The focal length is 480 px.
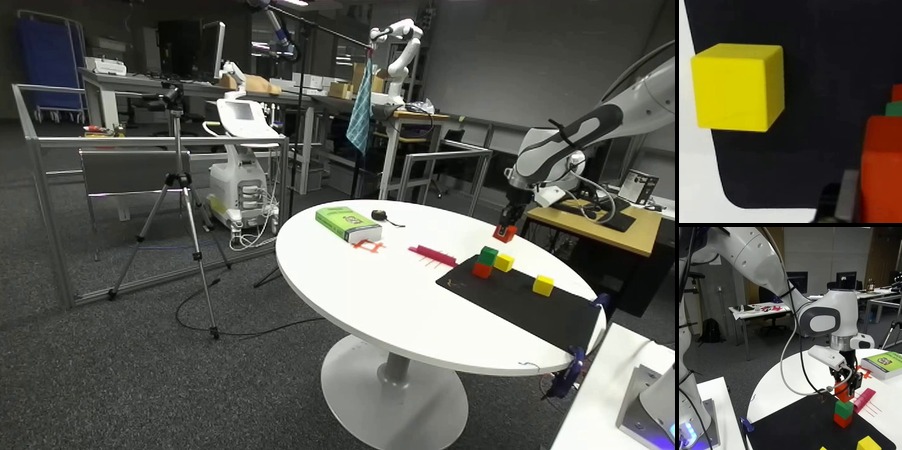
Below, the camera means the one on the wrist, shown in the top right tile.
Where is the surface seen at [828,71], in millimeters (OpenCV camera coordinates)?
(28, -28, 351)

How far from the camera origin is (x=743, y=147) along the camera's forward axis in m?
0.388

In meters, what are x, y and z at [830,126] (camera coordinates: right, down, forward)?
(0.030, 0.012, 0.365)

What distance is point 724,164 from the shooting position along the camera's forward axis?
39.8cm

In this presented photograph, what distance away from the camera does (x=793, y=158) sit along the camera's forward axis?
38.1 cm

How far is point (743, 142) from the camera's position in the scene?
38.6cm

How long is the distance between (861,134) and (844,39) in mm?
73

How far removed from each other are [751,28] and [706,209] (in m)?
0.162

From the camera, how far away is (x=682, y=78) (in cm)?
38.3

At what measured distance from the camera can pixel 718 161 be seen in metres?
0.398

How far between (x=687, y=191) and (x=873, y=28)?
0.208m

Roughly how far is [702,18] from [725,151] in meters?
0.104

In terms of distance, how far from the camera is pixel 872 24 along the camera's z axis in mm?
333

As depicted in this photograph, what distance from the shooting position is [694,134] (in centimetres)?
39.7

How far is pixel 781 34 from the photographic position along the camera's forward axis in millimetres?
351

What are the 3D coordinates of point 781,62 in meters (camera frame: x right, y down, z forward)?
(-0.006, -0.034, 0.347)
